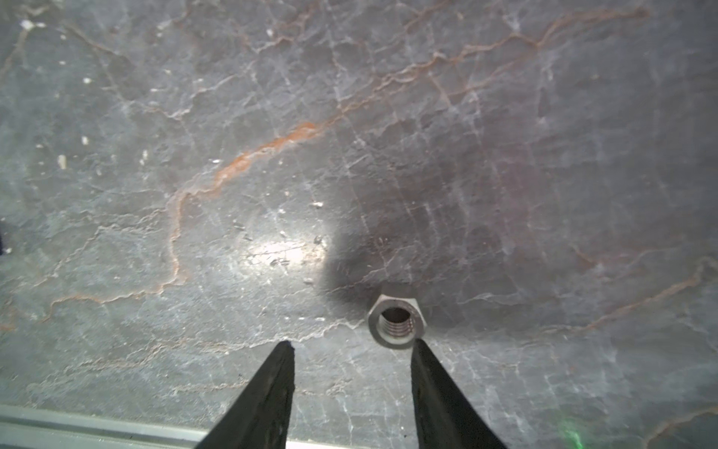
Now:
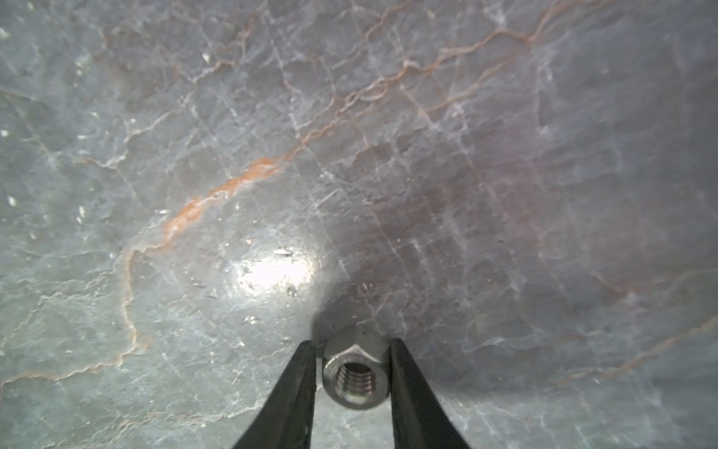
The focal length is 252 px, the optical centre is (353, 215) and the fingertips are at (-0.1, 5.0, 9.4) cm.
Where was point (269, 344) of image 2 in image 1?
[293, 284]
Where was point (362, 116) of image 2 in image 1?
[395, 94]
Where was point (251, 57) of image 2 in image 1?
[308, 36]
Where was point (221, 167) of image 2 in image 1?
[271, 126]
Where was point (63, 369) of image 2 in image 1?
[109, 293]
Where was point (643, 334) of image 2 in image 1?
[606, 300]
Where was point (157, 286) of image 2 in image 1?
[203, 226]
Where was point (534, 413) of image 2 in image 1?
[511, 361]
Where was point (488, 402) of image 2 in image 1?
[473, 349]
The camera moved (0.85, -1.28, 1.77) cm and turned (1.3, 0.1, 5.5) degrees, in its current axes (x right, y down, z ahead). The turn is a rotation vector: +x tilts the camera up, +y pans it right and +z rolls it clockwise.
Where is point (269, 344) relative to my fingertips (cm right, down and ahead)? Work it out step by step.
In image 1: (293, 284)
Lens distortion: small
Without the rotation = (293, 284) rotated by (-1.3, -0.1, -5.5) degrees = (299, 296)
Disparity in y = 296 - 344 = -48 px
Pixels from centre = 296 - 215 = 81 px
Depth = (focal length * move down - pixels from centre * move ahead) / disparity = (252 * (-1.28) - 81 * 1.77) / (-48) = (-322.56 - 143.37) / (-48) = -465.93 / (-48) = 9.7 cm
Right of the camera: about -3.2 cm
Down from the camera: about 4.7 cm
Offset = (right, down, depth) - fingertips = (-3.2, 4.7, 9.7) - (-0.1, 5.0, 9.4) = (-3.1, -0.3, 0.3) cm
Would closing now pinch that exact spot? maybe
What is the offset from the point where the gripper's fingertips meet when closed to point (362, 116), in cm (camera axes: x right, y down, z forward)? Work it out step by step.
In image 1: (395, 94)
Lens distortion: small
Without the rotation = (395, 94) rotated by (-1.3, -0.1, -5.5) degrees = (383, 98)
Disparity in x = 383 - 362 = 21 px
Pixels from centre = 383 - 353 = 30 px
Depth = (focal length * move right - pixels from centre * move ahead) / disparity = (252 * 0.85 - 30 * 1.77) / 21 = (214.2 - 53.1) / 21 = 161.1 / 21 = 7.7 cm
Right of the camera: about 0.3 cm
Down from the camera: about -2.8 cm
Offset = (right, down, depth) - fingertips = (0.3, -2.8, 7.7) - (-0.1, 5.0, 9.4) = (0.4, -7.8, -1.7) cm
Would closing now pinch that exact spot? no
